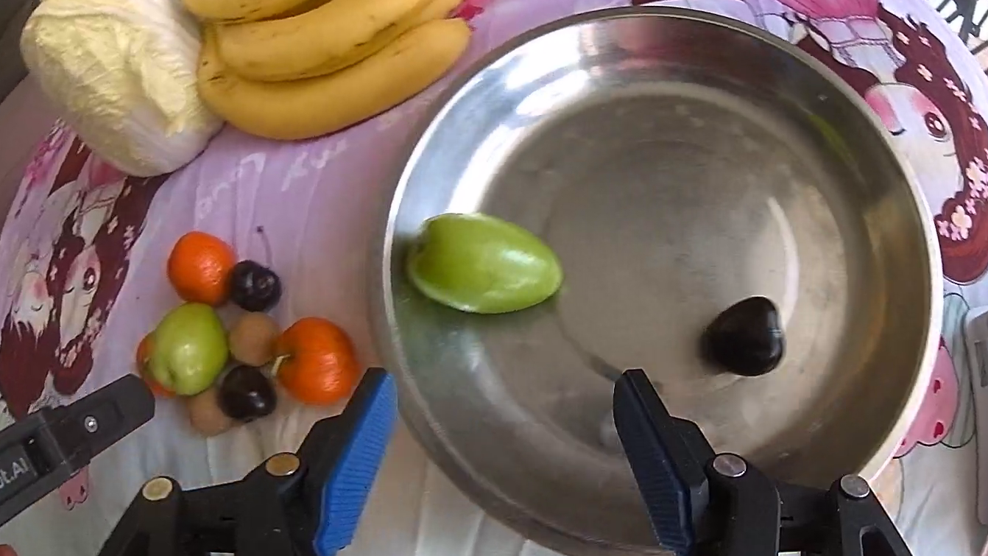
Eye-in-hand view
Longest visible extent of the green pear-shaped fruit near (485, 264)? Reply in plain English.
=> The span of the green pear-shaped fruit near (485, 264) along its longest direction is 6.0cm.
What's the green pear-shaped fruit near (485, 264)'s width? Reply in plain English.
=> The width of the green pear-shaped fruit near (485, 264) is 3.6cm.
depth of the green pear-shaped fruit near (485, 264)
Reply in plain English.
=> The z-distance from the camera to the green pear-shaped fruit near (485, 264) is 15.7cm.
how far away is the round stainless-steel bowl near (861, 149) from the camera in this shot
Reply in plain English.
=> Judging by eye, the round stainless-steel bowl near (861, 149) is 14.9cm from the camera.
From the green pear-shaped fruit near (485, 264), how far is the dark cherry near (746, 335)? Reply in plain English.
=> A straight line from the green pear-shaped fruit near (485, 264) to the dark cherry near (746, 335) would be 9.6cm long.
